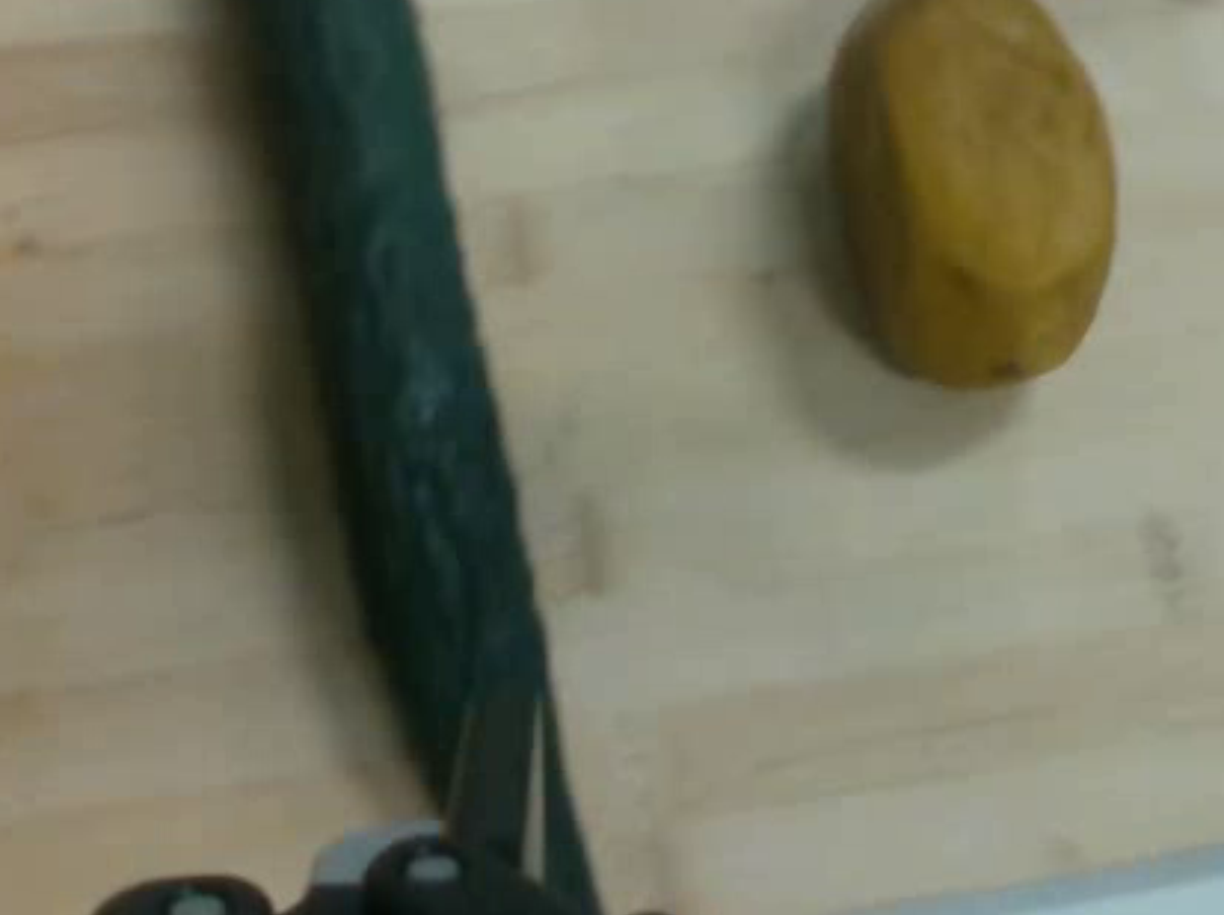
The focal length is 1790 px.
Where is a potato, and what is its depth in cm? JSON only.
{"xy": [973, 176], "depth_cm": 36.3}
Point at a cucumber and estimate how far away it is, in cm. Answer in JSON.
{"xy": [374, 303], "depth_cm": 35.3}
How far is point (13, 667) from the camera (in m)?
0.366
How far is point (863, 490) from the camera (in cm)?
40.0
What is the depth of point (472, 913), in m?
0.125
